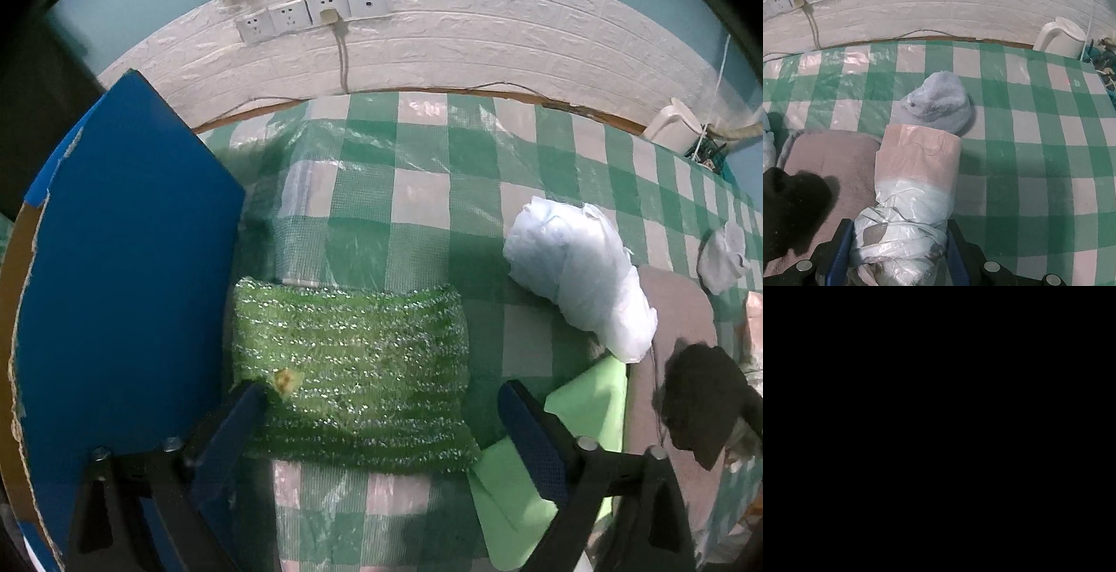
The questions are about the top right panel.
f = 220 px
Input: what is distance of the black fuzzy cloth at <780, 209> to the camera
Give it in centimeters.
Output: 9.5 centimeters
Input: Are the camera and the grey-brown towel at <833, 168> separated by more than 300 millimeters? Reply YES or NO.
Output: NO
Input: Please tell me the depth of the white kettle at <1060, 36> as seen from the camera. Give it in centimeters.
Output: 56.3 centimeters
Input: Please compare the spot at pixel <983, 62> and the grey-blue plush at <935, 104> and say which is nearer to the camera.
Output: The grey-blue plush at <935, 104>
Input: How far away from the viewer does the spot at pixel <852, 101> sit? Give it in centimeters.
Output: 20.7 centimeters
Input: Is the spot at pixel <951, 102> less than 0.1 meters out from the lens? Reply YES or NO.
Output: NO
